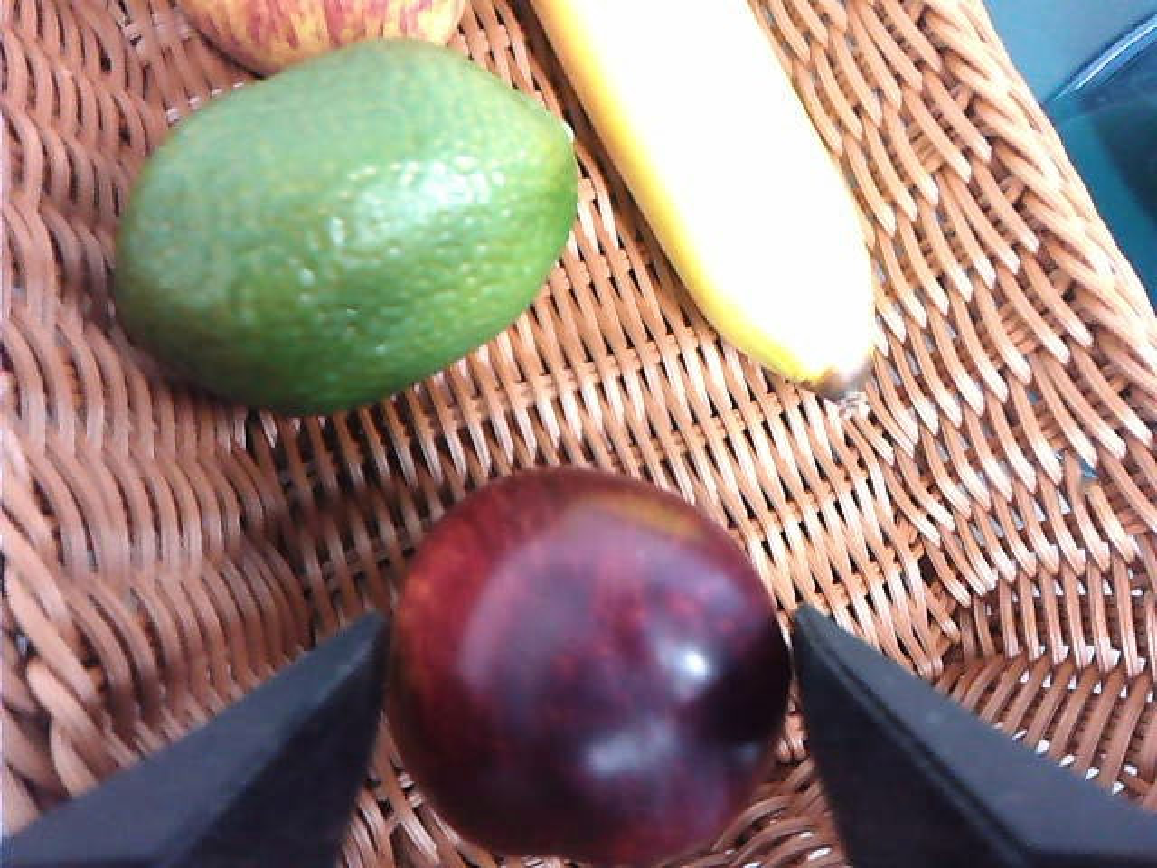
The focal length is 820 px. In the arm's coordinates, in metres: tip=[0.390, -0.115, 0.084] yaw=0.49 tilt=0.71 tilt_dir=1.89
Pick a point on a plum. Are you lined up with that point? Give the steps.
Plum: pixel (588, 660)
Where the gripper would land, going straight down: (598, 632)
Gap right in the image: about -0.004 m
Gap up in the image: about -0.006 m
Image right, in the arm's axes = (cos(yaw), sin(yaw)) = (cos(0.49), sin(0.49)) = (0.882, 0.471)
Image up, in the arm's axes = (-sin(yaw), cos(yaw)) = (-0.471, 0.882)
Move = gap right * image right + gap up * image up = -0.004 * (0.882, 0.471) + (-0.006) * (-0.471, 0.882) = (-0.001, -0.007) m
Goal = tip + move = (0.390, -0.115) + (-0.001, -0.007) = (0.389, -0.122) m
Distance to move = sqrt((-0.001)^2 + (-0.007)^2) = 0.007 m
Lined up (within 0.02 m)? 0.007 < 0.02, so yes
